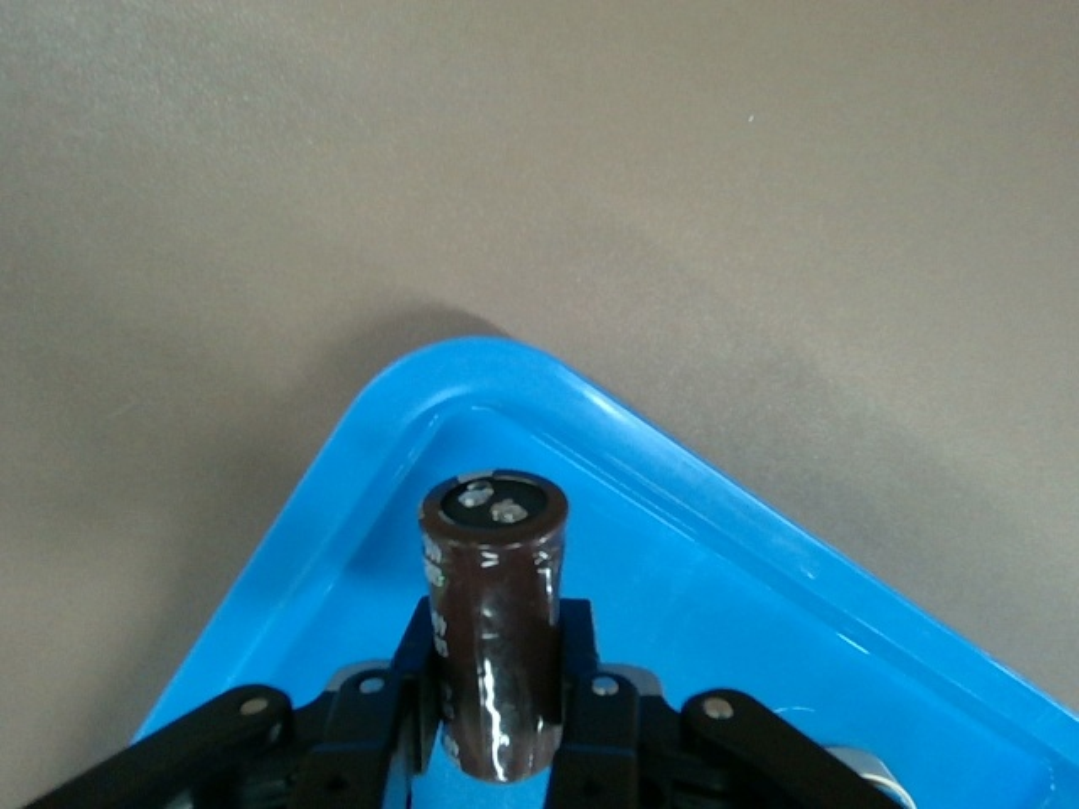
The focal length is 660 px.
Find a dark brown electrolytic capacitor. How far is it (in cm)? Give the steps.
Pixel: (493, 526)
Edges: (434, 626), (557, 626)
Span in the image = 557 - 434 = 123 px
Real span ≈ 2.5 cm
Distance from the camera = focal length · real span / span in the image = 660 · 2.5 / 123 = 13.4 cm
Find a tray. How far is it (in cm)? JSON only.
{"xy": [713, 594], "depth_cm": 21.4}
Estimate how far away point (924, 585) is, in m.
0.23
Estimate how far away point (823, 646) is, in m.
0.23
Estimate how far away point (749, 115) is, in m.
0.18
